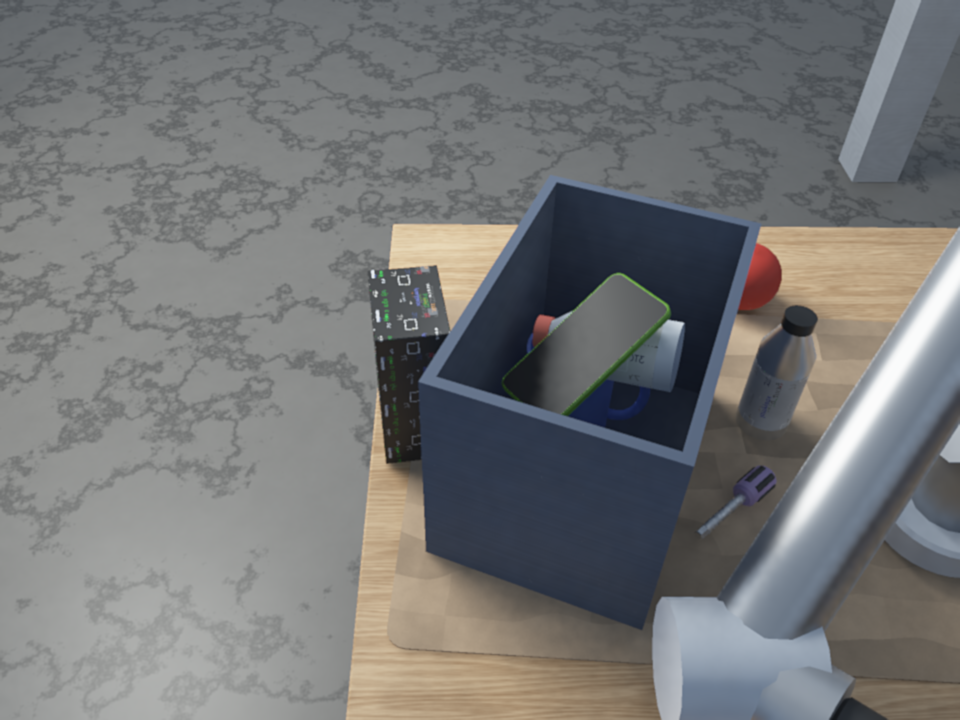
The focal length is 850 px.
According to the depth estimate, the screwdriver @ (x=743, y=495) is 793 mm from the camera.
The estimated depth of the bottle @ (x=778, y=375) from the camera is 804 mm.
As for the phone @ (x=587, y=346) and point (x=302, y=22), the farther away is point (x=302, y=22).
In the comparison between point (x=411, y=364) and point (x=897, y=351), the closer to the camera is point (x=897, y=351).
